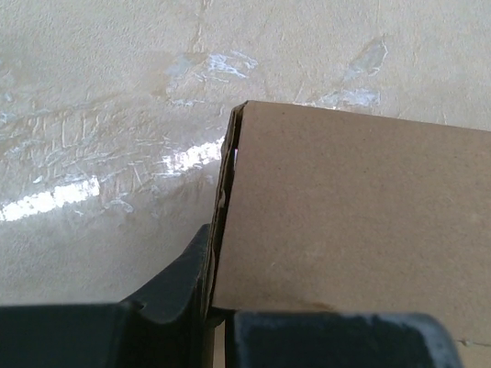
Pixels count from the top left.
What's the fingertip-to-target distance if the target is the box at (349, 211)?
Approx. 7.9 centimetres.
